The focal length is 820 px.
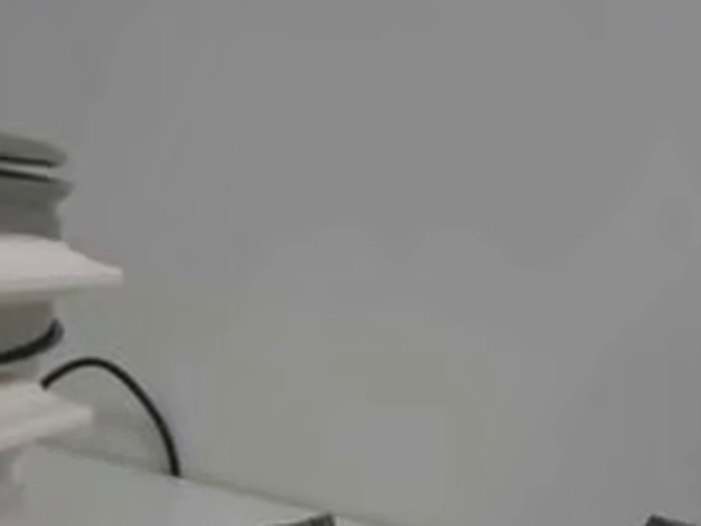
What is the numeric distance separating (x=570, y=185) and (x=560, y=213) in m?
0.020

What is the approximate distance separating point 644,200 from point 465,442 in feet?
0.691

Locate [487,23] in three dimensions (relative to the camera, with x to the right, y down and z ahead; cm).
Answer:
(9.7, -16.5, 57.4)

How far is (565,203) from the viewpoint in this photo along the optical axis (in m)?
0.554

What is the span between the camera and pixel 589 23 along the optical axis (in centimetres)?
54.7

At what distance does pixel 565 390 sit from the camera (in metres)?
0.552

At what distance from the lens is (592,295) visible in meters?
0.546

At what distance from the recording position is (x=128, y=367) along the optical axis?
2.215 feet

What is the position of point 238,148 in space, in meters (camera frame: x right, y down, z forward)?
(-0.082, -0.085, 0.643)

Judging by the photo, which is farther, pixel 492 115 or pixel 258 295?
pixel 258 295

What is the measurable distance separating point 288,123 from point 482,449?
0.280 meters

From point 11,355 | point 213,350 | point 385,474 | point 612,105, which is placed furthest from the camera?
point 213,350

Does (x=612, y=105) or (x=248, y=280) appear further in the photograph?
(x=248, y=280)

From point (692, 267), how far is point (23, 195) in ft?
1.308

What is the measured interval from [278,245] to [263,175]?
5.3 centimetres

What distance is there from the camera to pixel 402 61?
0.596 meters

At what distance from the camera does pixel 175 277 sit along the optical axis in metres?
0.660

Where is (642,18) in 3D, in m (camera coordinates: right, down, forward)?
(0.193, -0.161, 0.534)

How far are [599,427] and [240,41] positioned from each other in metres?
0.386

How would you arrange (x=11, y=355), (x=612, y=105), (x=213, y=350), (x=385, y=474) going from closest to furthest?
(x=11, y=355) → (x=612, y=105) → (x=385, y=474) → (x=213, y=350)

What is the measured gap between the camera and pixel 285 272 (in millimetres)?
628

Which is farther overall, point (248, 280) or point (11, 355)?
point (248, 280)

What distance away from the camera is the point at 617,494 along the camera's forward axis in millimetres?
539
